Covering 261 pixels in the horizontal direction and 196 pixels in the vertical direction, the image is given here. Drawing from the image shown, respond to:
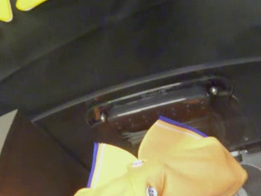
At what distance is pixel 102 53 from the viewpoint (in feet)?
2.095

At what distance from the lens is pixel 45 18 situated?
487mm

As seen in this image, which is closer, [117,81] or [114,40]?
[114,40]

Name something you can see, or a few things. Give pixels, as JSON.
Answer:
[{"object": "orange garment", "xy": [169, 172]}]

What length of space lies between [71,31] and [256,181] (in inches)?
25.20

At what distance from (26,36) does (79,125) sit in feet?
1.436

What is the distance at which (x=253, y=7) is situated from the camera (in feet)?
1.459

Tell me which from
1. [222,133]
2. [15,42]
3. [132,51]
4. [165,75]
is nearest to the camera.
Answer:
[165,75]

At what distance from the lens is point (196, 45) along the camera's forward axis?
2.137ft

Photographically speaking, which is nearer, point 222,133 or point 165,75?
point 165,75

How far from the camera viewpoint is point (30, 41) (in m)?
0.532

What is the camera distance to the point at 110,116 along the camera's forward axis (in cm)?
25.4

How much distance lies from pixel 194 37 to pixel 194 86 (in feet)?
1.571

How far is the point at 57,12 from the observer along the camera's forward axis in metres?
0.482

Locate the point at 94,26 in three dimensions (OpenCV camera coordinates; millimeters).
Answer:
(-112, -254, 554)

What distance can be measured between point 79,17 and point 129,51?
0.218 meters

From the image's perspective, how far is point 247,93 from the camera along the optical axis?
23.2cm

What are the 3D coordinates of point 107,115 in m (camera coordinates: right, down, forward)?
(-0.031, 0.026, 0.257)
